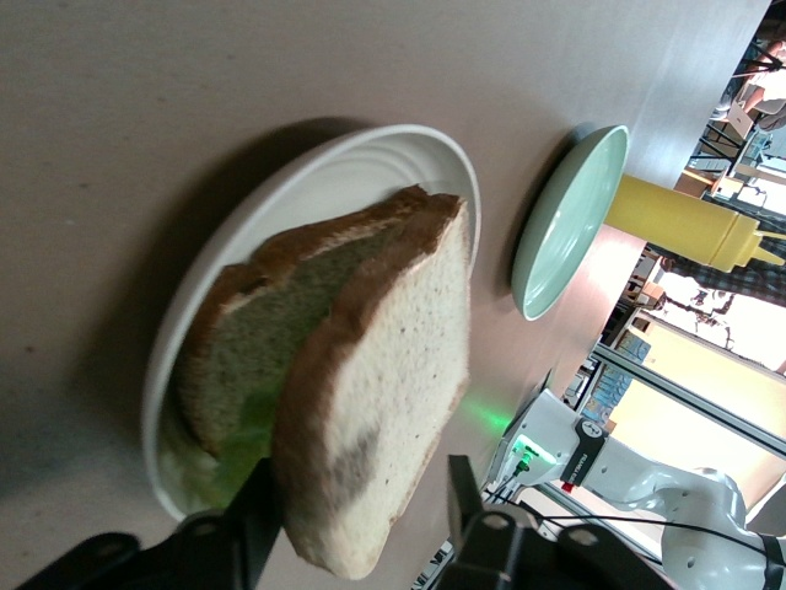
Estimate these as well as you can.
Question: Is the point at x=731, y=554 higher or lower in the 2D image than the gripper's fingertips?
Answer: Lower

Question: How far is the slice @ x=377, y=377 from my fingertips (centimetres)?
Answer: About 3.8 cm

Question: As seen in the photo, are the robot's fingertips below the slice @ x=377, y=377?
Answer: Yes

